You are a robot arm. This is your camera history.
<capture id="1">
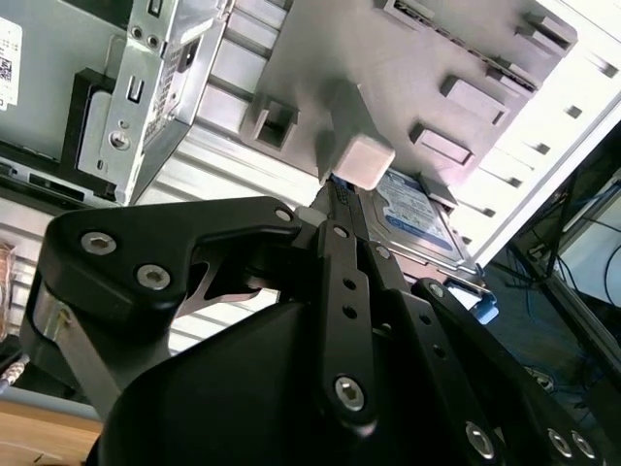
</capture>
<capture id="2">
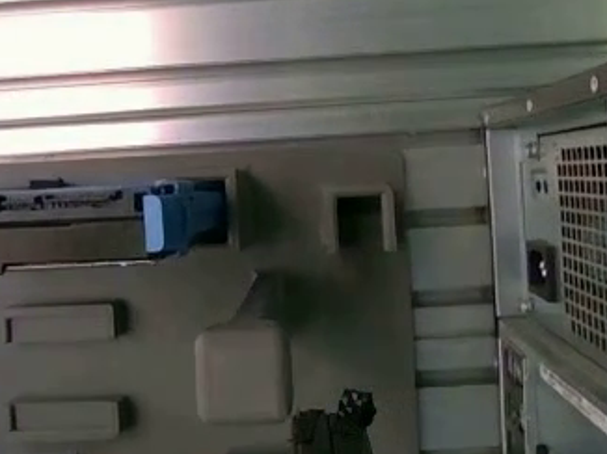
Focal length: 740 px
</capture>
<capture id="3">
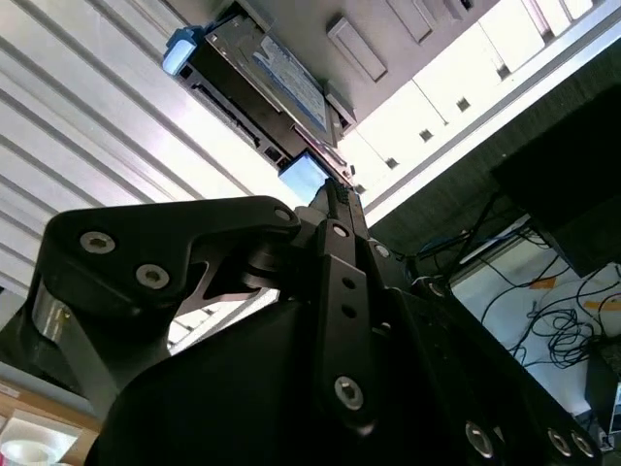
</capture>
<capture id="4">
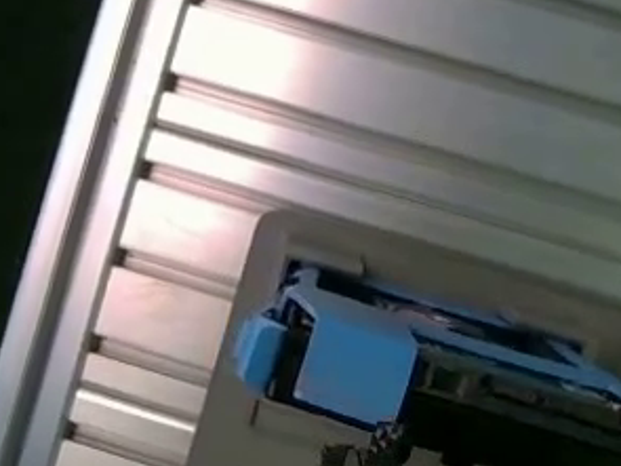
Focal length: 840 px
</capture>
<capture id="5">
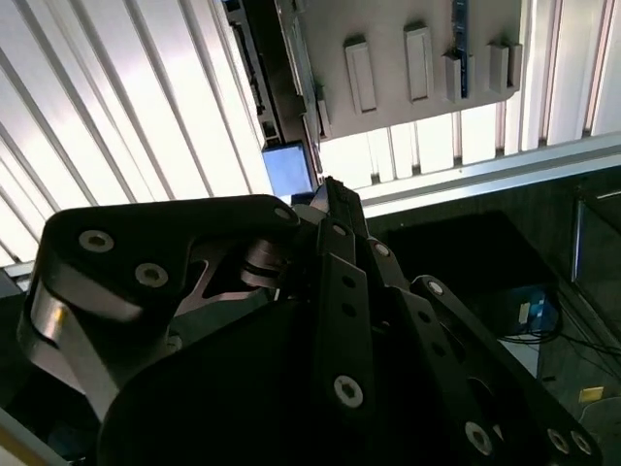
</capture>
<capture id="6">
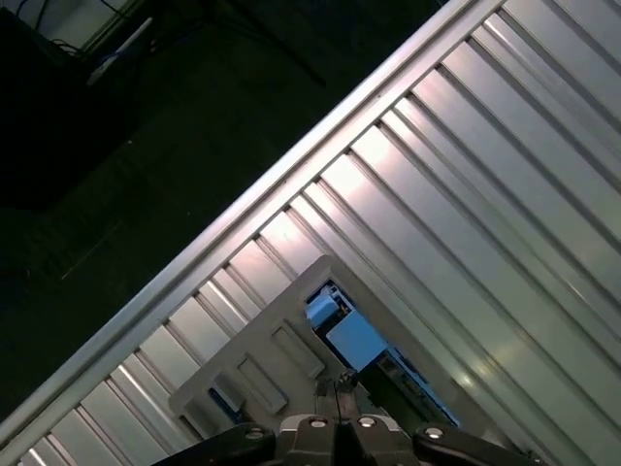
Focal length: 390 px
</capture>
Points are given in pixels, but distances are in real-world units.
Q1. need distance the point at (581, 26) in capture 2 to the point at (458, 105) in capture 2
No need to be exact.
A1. 0.07 m

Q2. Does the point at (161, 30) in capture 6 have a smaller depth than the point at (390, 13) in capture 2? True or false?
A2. False

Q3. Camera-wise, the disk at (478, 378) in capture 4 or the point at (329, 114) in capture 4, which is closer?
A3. The disk at (478, 378) in capture 4

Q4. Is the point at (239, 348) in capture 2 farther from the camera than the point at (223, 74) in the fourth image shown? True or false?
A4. False

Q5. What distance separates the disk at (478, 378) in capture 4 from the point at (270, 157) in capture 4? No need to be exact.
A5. 0.18 m

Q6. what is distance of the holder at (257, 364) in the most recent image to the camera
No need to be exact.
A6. 0.35 m

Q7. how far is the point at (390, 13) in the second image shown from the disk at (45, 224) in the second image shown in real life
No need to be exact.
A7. 0.22 m

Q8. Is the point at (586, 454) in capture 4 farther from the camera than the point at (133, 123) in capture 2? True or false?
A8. False

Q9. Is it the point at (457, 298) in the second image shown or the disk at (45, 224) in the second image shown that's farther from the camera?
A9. The point at (457, 298) in the second image shown

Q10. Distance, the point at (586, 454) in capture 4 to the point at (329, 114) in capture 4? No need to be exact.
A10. 0.19 m

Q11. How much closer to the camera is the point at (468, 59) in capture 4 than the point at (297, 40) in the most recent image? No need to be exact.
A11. 0.83 m

